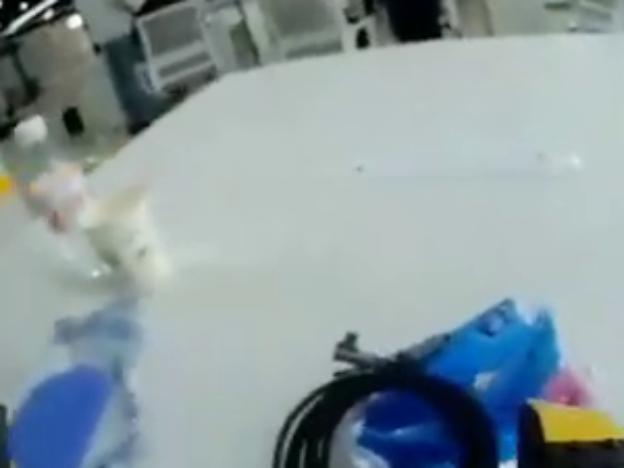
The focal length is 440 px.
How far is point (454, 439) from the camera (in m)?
0.173
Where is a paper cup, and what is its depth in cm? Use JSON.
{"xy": [117, 225], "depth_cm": 36.1}
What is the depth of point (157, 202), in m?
0.554
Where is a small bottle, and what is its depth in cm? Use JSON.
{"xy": [48, 179], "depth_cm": 38.9}
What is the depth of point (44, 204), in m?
0.394
